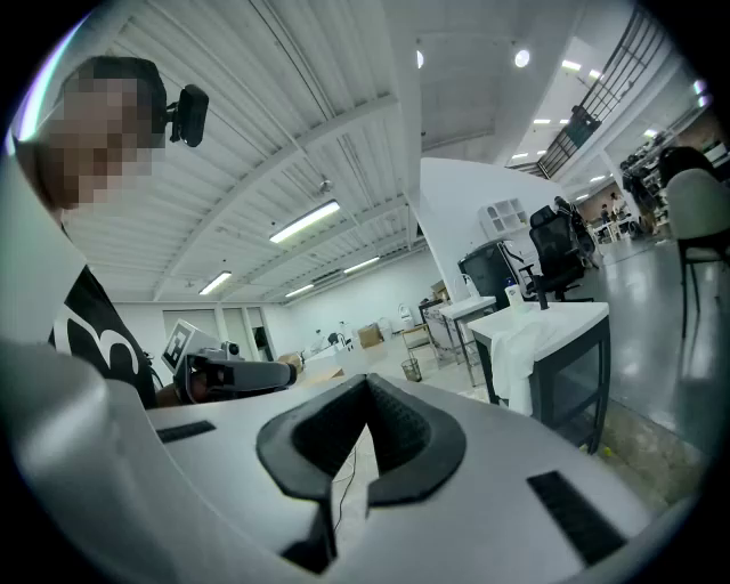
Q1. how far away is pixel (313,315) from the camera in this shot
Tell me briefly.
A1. About 573 cm from the camera.

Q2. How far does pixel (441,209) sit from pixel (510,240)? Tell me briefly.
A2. That's roughly 175 cm.

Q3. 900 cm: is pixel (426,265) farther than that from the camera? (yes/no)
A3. No

